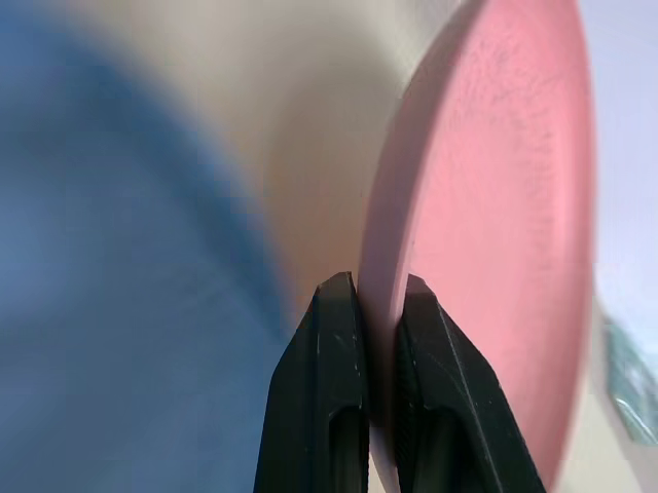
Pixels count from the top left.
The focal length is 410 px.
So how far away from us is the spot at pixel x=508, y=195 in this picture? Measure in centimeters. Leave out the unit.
17.2

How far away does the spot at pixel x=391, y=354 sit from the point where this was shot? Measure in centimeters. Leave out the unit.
7.2

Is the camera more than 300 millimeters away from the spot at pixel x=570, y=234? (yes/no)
no

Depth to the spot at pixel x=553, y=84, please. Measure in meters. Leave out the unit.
0.177

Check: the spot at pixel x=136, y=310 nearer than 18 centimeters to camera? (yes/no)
yes

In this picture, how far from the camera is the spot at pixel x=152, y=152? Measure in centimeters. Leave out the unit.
11.9

